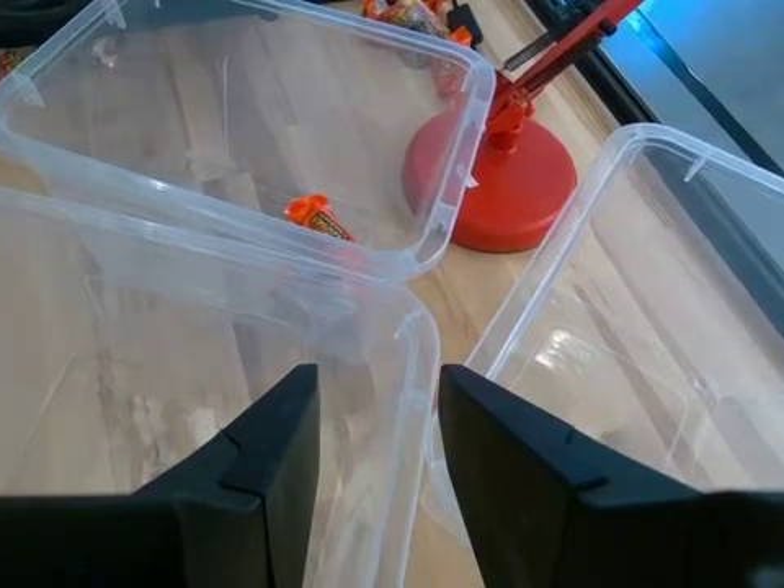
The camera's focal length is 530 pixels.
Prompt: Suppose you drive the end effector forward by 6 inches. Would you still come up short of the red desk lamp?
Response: Yep

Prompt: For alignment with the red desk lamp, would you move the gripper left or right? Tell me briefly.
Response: Measured against the claw, the red desk lamp lies right.

